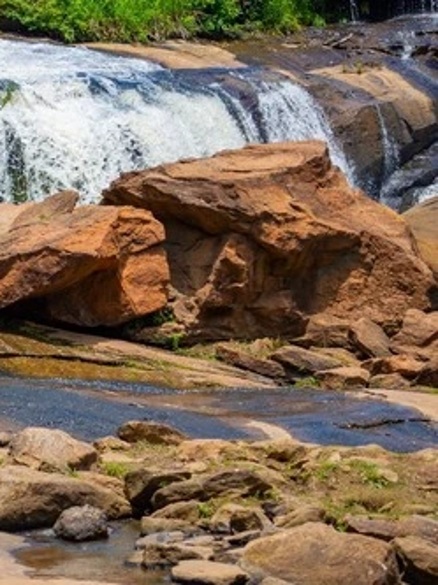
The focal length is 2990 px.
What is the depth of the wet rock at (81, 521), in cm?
1564.8
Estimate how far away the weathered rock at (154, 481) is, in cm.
1695.3
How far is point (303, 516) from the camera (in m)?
15.930
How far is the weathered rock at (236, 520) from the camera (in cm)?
1562.5
